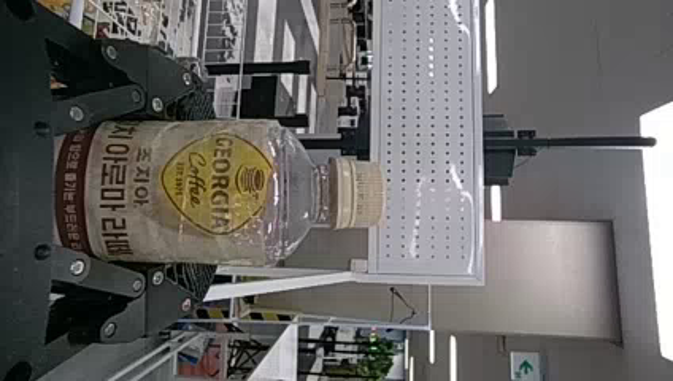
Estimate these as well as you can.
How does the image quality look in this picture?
The picture is somewhat soft and grainy, with bright overhead lights washed out to white.
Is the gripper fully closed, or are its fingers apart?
The gripper is partly open, with its fingers apart on either side of a bottle.
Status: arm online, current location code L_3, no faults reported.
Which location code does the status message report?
The status message reports location code L_3.
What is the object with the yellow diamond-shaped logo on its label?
It is a bottle of Georgia Coffee.
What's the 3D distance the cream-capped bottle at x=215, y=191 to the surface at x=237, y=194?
Somewhere around 7 millimeters.
